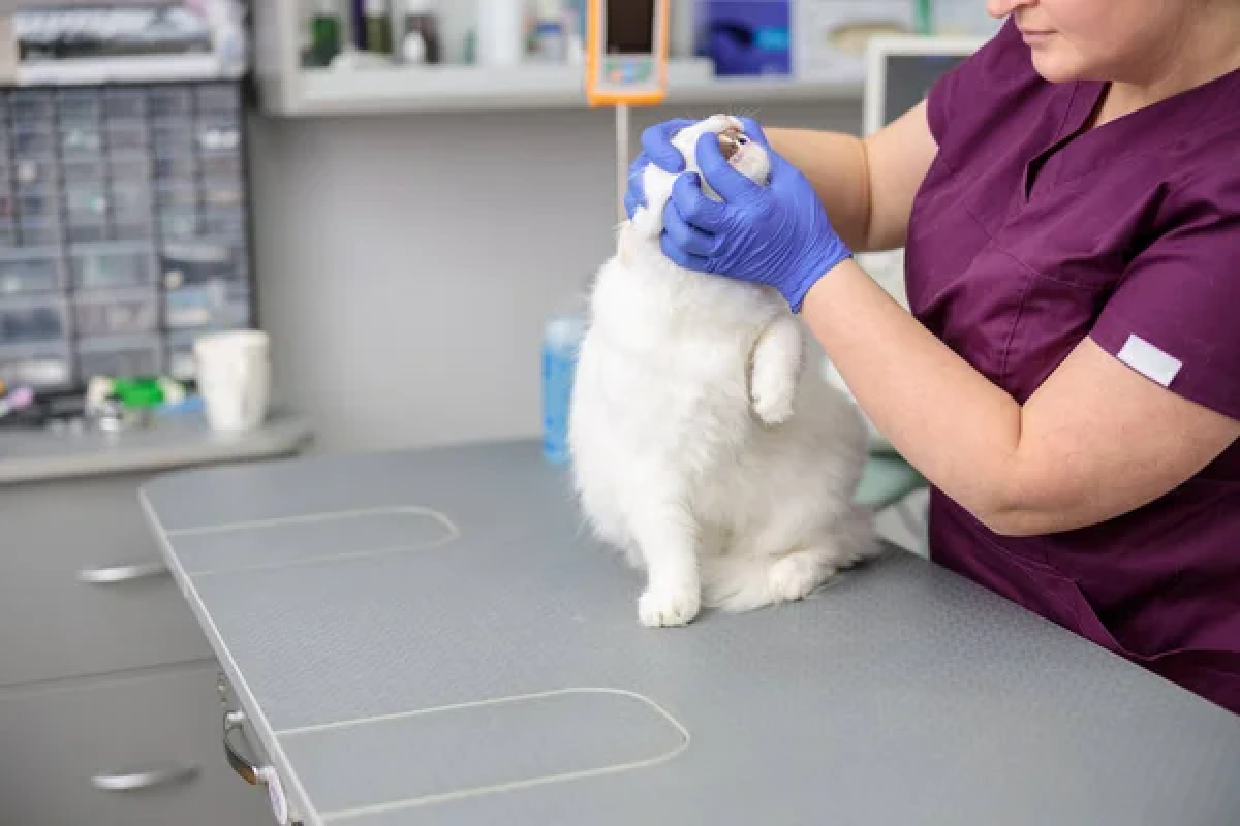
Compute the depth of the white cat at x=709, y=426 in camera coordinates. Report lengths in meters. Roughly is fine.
About 2.00 meters.
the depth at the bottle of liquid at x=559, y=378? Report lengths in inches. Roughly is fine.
The bottle of liquid at x=559, y=378 sits about 98 inches away.
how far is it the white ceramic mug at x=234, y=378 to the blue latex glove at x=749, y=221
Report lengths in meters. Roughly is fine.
Straight line: 0.89 meters.
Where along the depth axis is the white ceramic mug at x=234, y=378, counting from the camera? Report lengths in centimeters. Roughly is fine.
Around 263 centimeters.
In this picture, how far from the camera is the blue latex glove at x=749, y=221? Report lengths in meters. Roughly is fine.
Its depth is about 1.92 meters.
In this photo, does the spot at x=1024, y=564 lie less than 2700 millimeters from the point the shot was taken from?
yes
